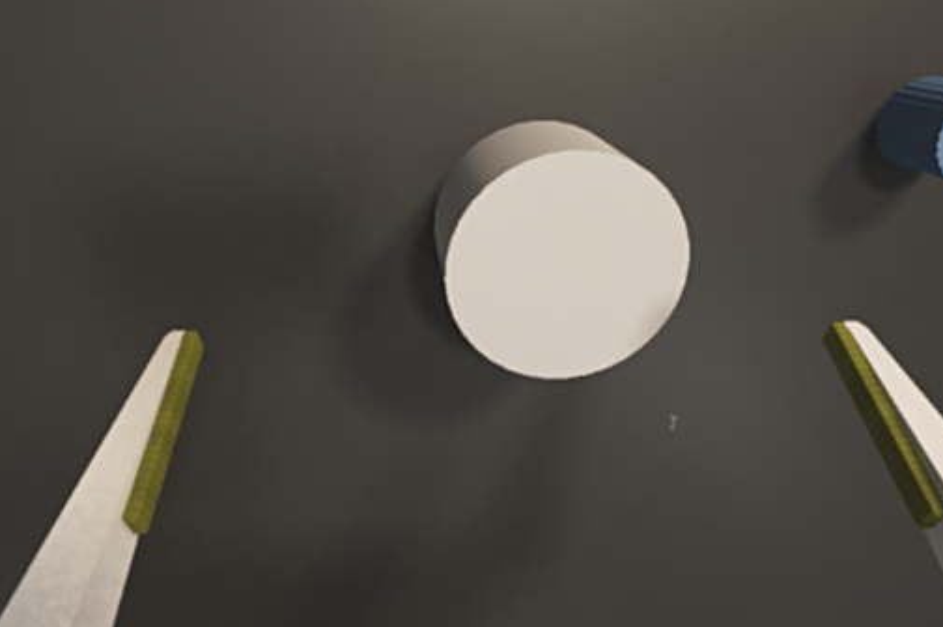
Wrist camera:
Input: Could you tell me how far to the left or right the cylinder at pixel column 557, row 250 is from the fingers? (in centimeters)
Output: 1.4 cm to the right
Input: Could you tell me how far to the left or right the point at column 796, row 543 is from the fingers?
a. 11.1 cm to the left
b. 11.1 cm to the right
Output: b
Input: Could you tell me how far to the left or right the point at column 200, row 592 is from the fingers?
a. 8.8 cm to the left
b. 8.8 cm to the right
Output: a
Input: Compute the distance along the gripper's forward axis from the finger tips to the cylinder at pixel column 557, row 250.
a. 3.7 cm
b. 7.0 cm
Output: a
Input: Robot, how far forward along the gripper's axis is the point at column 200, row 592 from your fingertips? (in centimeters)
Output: 1.0 cm
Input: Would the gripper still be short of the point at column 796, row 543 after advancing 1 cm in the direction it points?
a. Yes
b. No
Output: a
